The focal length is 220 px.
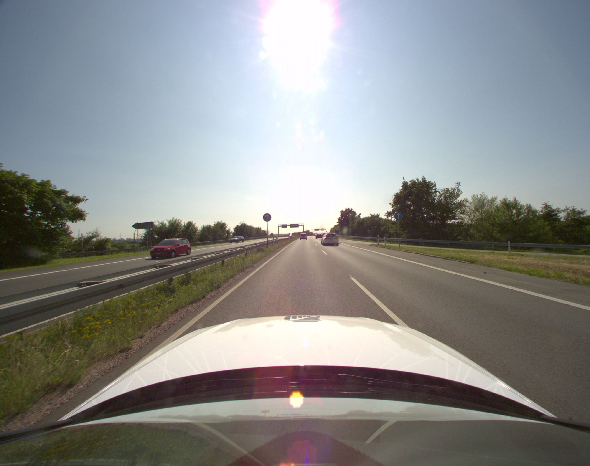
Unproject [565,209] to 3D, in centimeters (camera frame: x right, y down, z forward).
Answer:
(3380, -275, 2801)

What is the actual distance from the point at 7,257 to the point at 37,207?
3636 millimetres

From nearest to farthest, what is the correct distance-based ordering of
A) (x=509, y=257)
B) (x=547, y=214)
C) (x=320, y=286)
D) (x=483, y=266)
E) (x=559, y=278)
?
(x=320, y=286), (x=559, y=278), (x=483, y=266), (x=509, y=257), (x=547, y=214)

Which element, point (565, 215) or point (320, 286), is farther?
point (565, 215)

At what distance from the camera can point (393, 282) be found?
21.6 ft

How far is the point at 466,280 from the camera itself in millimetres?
6679

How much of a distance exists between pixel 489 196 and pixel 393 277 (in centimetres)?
4220

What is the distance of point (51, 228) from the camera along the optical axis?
53.0 feet

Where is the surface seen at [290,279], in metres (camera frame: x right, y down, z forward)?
(-0.29, 1.55, 7.29)

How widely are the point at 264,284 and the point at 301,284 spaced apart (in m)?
1.12

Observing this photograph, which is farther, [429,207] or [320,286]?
[429,207]

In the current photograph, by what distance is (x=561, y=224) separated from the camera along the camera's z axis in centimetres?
2570

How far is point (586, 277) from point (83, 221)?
29.6 m

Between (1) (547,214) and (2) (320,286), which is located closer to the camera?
(2) (320,286)

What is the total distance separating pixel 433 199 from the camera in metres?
30.4

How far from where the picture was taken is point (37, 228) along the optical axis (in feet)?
47.2

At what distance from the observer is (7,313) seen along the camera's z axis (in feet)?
8.11

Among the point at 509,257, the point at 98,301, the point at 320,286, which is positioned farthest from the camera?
the point at 509,257

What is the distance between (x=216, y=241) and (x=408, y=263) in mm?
44190

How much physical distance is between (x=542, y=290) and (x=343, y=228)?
6349 centimetres

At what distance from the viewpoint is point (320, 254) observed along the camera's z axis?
15.7 metres

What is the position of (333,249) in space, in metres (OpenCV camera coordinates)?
(3.03, 1.56, 19.54)

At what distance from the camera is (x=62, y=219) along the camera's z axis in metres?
17.2
